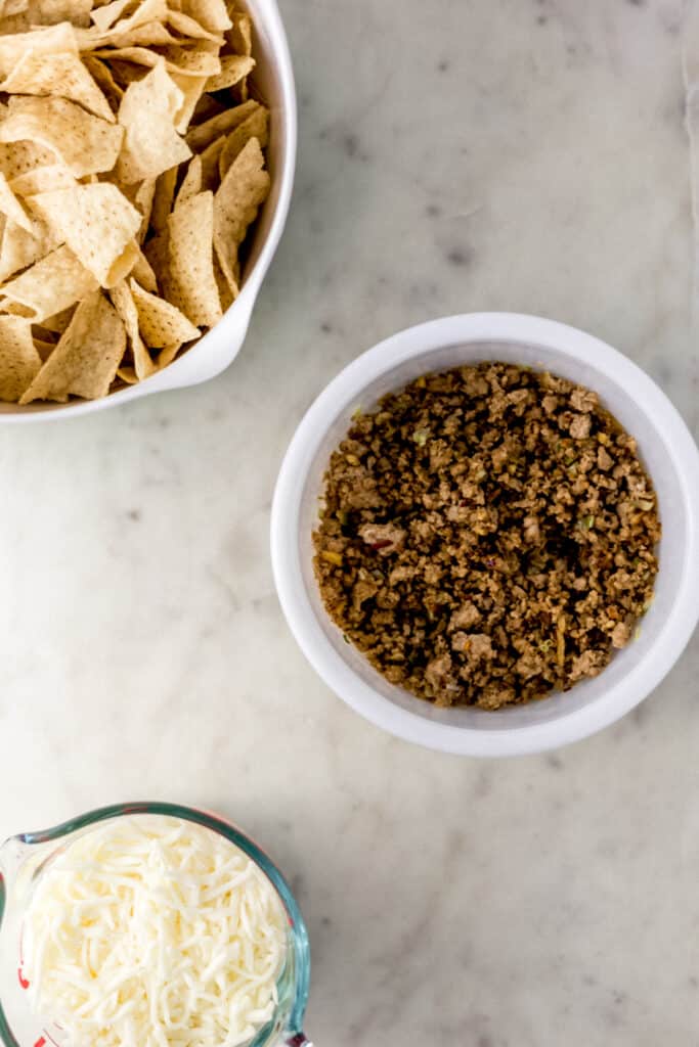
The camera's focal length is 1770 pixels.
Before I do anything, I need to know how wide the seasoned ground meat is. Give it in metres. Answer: 0.130 meters
